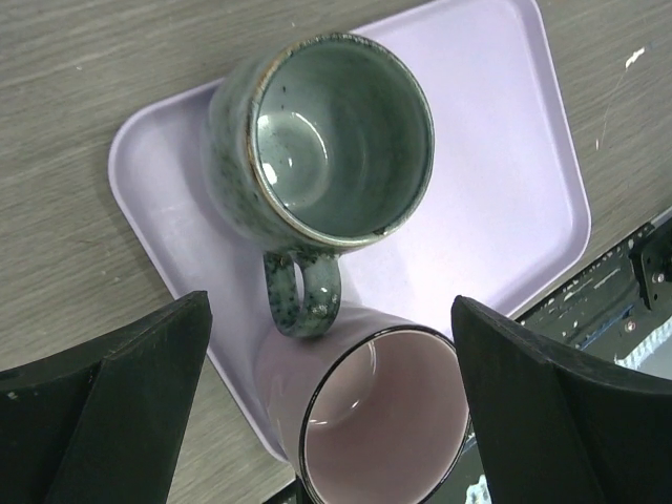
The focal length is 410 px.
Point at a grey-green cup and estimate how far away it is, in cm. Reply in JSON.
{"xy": [318, 139], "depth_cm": 22.5}
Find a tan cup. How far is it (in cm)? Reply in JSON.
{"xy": [364, 401], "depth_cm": 25.4}
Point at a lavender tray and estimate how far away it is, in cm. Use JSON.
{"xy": [500, 223], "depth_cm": 31.1}
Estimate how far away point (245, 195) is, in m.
0.152
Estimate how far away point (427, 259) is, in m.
0.285
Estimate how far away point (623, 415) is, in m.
0.061
